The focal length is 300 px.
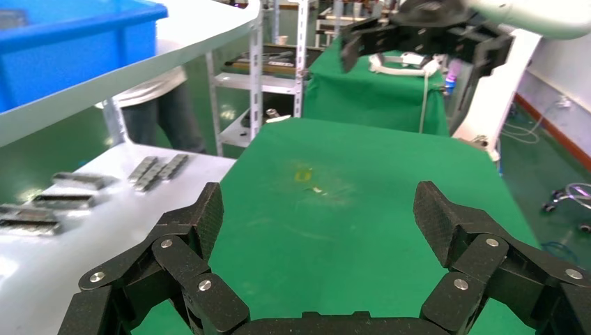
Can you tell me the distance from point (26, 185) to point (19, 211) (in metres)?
1.564

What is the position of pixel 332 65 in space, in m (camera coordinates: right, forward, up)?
(0.162, 1.374, 0.478)

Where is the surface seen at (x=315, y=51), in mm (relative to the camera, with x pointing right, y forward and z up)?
(115, 1828, 724)

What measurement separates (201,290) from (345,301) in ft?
1.236

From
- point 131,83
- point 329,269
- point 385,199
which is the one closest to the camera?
point 131,83

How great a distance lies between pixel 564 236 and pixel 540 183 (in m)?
0.550

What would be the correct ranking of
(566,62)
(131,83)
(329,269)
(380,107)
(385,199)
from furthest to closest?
(566,62), (380,107), (385,199), (329,269), (131,83)

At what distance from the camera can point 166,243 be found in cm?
10.6

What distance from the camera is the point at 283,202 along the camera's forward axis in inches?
22.86

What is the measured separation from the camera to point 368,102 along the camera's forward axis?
1.349 metres

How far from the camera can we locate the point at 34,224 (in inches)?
23.53

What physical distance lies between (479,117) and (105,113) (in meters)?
1.719

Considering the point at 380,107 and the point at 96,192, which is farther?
the point at 380,107

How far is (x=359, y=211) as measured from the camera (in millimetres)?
571

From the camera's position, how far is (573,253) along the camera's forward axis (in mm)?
1629

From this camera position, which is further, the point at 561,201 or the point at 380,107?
the point at 561,201

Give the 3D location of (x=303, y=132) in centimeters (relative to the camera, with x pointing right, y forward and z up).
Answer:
(1.9, 81.2, 10.4)

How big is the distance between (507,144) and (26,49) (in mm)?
3121

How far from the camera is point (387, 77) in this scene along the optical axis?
4.336ft

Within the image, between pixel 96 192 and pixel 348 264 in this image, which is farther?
pixel 96 192

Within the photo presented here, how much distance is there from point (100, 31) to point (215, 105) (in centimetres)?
134.8

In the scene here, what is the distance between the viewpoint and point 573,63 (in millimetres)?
2627

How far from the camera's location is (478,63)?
246 mm
